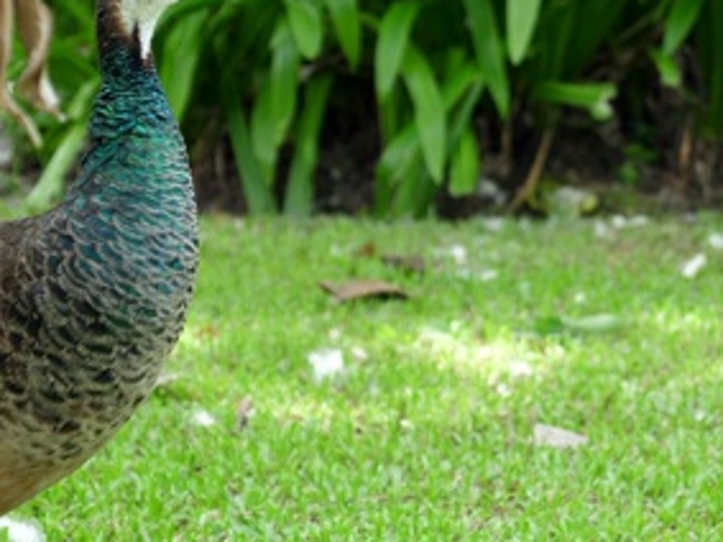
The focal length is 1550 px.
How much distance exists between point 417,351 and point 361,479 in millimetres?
910

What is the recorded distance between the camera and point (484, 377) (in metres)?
4.22

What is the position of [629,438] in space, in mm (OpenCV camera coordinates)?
(657, 410, 3799)

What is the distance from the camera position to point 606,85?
19.7 ft

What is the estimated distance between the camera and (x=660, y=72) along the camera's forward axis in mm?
6389

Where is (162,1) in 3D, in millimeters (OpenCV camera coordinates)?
(-342, -462, 2682)

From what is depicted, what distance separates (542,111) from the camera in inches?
250

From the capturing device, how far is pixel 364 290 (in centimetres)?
486

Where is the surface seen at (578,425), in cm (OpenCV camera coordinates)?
(54, 39, 389)

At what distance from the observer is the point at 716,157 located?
258 inches

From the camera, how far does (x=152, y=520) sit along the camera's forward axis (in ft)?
11.0

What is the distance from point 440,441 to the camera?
3.81 meters

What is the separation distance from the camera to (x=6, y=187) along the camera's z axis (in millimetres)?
6523

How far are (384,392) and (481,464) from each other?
0.50m

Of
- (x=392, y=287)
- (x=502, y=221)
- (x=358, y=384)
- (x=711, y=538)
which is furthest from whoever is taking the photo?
(x=502, y=221)

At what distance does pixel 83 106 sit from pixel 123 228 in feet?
12.4

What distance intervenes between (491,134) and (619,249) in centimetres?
116

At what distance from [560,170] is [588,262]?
1.21 metres

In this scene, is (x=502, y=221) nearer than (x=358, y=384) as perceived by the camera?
No

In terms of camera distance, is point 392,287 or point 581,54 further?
point 581,54

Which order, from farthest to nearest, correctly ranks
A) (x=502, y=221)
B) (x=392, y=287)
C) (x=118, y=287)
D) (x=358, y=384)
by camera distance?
(x=502, y=221), (x=392, y=287), (x=358, y=384), (x=118, y=287)

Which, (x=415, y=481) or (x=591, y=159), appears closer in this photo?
(x=415, y=481)

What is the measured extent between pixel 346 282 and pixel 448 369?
2.52 ft
